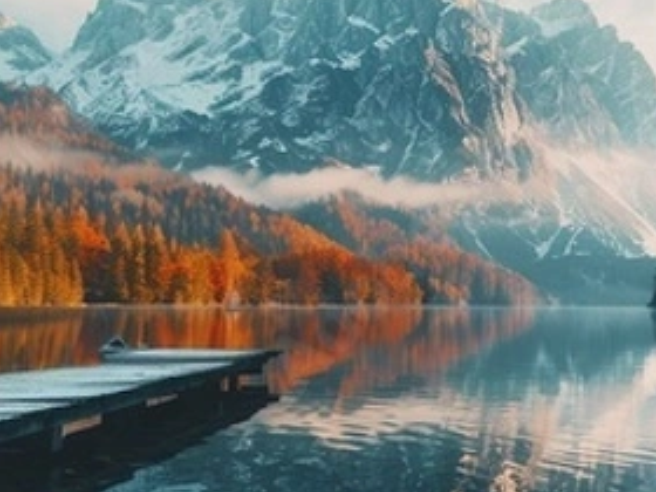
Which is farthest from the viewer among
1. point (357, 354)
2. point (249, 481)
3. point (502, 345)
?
point (502, 345)

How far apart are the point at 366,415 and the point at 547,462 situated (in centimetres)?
790

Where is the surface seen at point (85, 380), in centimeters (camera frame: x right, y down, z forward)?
(-627, 356, 2479)

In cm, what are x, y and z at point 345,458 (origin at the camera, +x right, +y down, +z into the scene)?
(43, 457, 1922)

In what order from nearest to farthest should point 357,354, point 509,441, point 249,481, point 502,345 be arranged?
point 249,481
point 509,441
point 357,354
point 502,345

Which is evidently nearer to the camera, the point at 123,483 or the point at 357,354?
the point at 123,483

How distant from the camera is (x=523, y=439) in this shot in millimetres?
20945

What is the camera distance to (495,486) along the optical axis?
52.6 feet

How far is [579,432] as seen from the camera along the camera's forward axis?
2194 cm

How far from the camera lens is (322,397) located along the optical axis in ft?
101

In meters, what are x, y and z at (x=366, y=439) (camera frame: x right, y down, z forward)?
(0.98, 4.64, 21.33)

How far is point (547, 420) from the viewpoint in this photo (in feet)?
78.5

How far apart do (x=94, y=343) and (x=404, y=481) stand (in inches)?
1634

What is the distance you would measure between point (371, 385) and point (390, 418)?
8.67m

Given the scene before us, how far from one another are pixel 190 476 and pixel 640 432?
11.3 m

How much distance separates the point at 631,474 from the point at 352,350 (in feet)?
122

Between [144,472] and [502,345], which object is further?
[502,345]

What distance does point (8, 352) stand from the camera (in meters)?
43.3

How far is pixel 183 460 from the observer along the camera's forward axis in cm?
2015

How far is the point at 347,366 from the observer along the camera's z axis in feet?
138

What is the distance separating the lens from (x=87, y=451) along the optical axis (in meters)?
21.4

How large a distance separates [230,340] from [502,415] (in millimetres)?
38383

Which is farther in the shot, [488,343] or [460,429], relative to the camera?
[488,343]
